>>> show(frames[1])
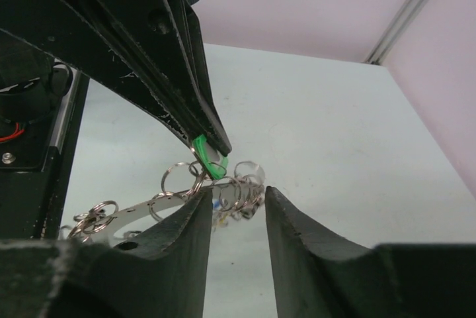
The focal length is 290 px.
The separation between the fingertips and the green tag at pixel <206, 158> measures 2.9 cm.
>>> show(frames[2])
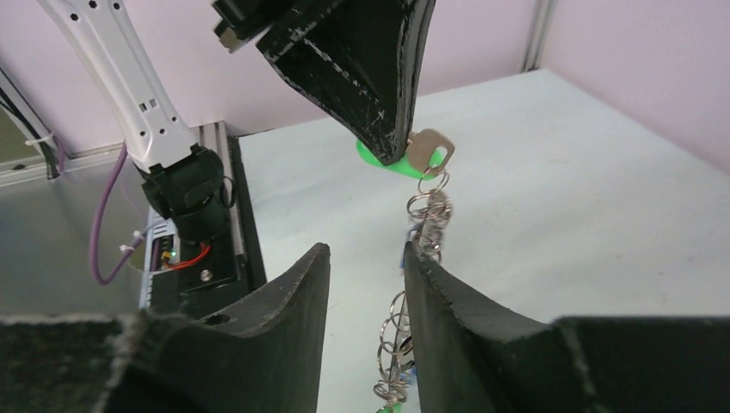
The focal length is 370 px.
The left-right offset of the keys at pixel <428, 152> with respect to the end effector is 3.1 cm right.
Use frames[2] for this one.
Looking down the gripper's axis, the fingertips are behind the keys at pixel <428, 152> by 5.9 cm.
